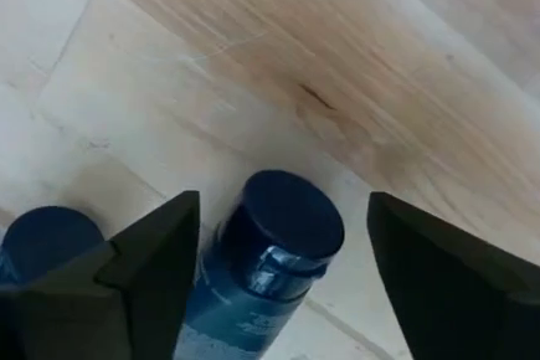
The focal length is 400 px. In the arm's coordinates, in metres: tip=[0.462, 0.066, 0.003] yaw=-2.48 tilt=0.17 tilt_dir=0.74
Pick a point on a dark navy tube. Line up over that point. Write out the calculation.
Dark navy tube: at (271, 238)
Spot straight below the gripper: (285, 206)
Offset right in the image ≈ -0.002 m
Offset up in the image ≈ 0.003 m
Image right, in the arm's axes = (cos(yaw), sin(yaw)) = (cos(-2.48), sin(-2.48)) = (-0.789, -0.614)
Image up, in the arm's axes = (-sin(yaw), cos(yaw)) = (0.614, -0.789)
Move = offset right × image right + offset up × image up = -0.002 × (-0.789, -0.614) + 0.003 × (0.614, -0.789) = (0.003, -0.001) m
New position = tip + move = (0.462, 0.066) + (0.003, -0.001) = (0.465, 0.065) m
Length of the move = √(0.003² + (-0.001)²) = 0.003 m
Already lined up (within 0.02 m)? 0.003 < 0.02, so yes
